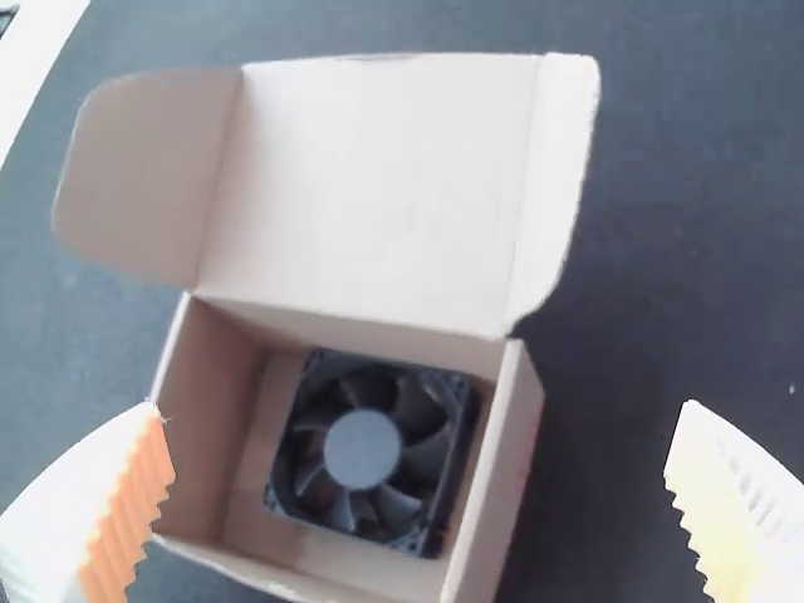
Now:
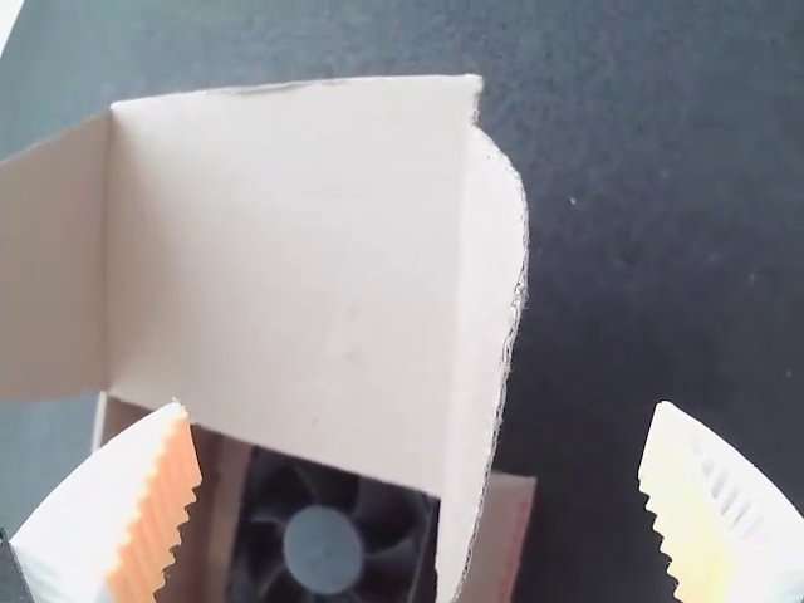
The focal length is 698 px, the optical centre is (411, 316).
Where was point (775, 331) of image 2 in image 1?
[731, 286]
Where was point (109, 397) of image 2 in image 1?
[192, 297]
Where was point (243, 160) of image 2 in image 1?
[353, 105]
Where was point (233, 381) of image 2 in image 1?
[324, 265]
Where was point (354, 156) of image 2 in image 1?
[444, 103]
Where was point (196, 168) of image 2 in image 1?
[312, 111]
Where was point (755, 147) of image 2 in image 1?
[712, 161]
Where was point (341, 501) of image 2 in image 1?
[382, 403]
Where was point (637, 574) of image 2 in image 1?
[631, 476]
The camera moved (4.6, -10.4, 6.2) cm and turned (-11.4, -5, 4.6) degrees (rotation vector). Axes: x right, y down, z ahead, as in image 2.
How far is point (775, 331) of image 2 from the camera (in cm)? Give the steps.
In image 1: (731, 286)
Lens distortion: too large to triangulate
Depth ≈ 25.5 cm
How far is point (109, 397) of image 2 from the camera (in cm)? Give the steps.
In image 1: (192, 297)
Lens distortion: too large to triangulate
Depth ≈ 27.6 cm
